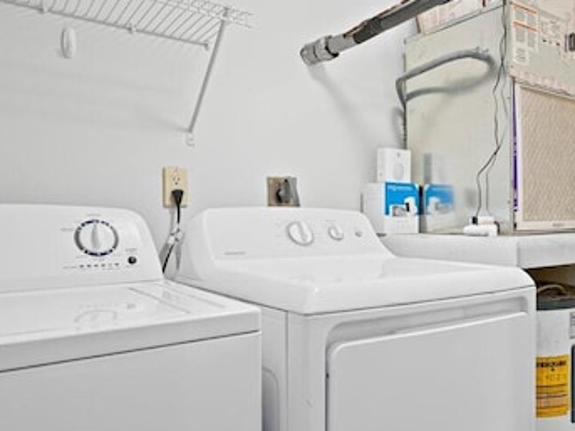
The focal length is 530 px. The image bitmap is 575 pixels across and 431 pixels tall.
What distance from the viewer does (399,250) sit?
188 centimetres

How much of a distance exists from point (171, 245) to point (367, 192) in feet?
2.51

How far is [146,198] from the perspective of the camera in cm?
166

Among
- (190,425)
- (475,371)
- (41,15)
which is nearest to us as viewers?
(190,425)

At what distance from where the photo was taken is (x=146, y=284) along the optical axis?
1375 millimetres

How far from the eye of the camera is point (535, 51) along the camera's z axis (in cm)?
179

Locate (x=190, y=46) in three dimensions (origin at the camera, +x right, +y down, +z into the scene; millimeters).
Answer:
(-299, -537, 1751)

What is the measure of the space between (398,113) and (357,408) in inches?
58.3

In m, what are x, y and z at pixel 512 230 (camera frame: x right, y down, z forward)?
(0.76, 0.05, 1.71)

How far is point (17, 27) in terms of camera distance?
1519mm

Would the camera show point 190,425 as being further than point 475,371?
No

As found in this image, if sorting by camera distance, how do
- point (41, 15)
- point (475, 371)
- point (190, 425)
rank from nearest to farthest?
point (190, 425) → point (475, 371) → point (41, 15)

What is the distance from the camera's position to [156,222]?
167cm

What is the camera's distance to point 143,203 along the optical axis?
1.65 metres

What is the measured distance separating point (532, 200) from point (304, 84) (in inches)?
36.1

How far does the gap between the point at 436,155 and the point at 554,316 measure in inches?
30.0

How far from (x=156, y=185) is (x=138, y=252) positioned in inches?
12.3

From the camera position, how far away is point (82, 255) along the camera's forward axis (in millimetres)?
1353

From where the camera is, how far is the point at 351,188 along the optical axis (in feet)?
6.75

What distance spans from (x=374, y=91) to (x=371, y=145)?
0.22 meters

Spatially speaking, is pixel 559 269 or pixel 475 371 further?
pixel 559 269

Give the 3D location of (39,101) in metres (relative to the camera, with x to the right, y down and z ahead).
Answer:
(-0.66, -0.31, 1.54)

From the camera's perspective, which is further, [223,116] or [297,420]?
[223,116]
